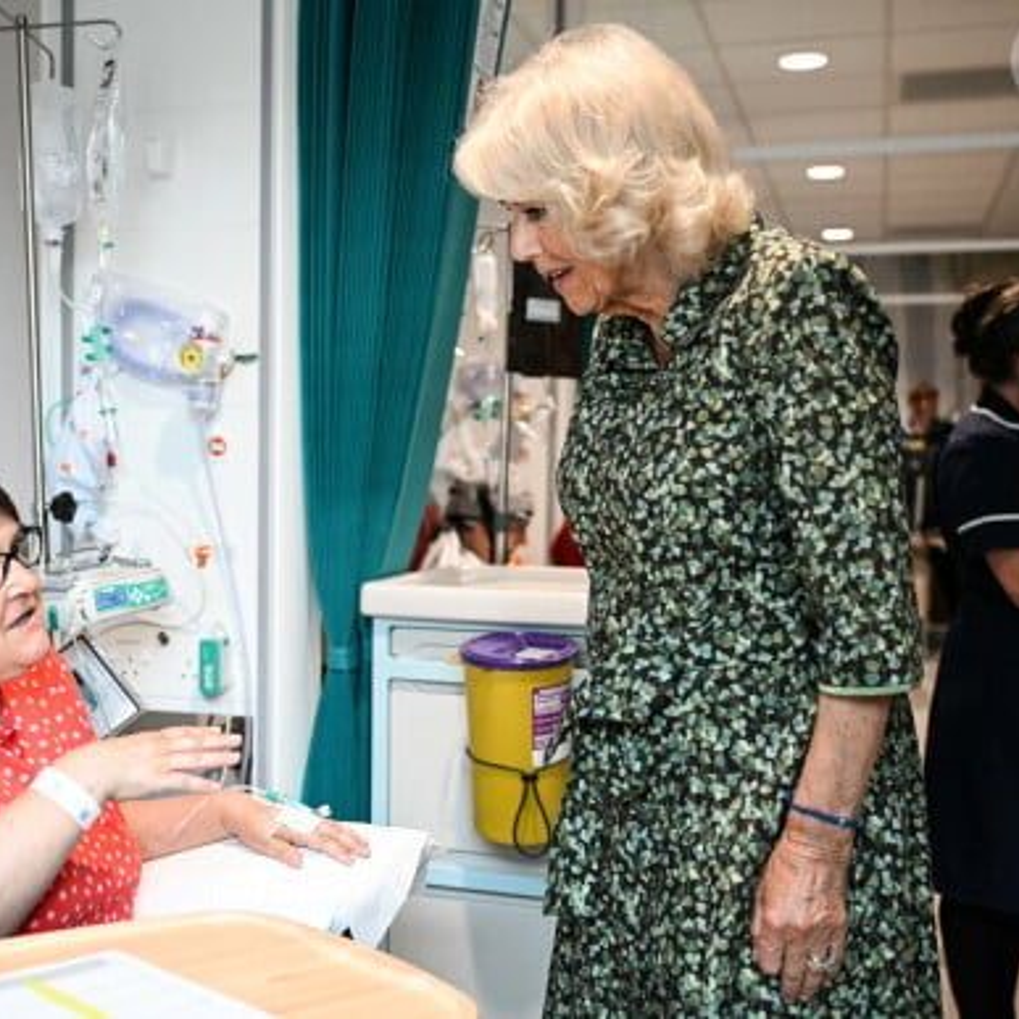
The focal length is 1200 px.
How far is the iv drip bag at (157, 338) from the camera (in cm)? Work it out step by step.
Opposite edges: (96, 313), (234, 364)
True span ≈ 30.1 cm
Span in the image = √((234 − 96)² + (364 − 313)²) = 147 px
Distance from the camera = focal length × true span / span in the image = 1200 × 30.1 / 147 = 245.7 cm
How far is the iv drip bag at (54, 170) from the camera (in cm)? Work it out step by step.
Opposite edges: (52, 81), (58, 238)
True span ≈ 31.1 cm
Span in the image = √((58 − 52)² + (238 − 81)²) = 157 px
Distance from the camera = focal length × true span / span in the image = 1200 × 31.1 / 157 = 237.7 cm
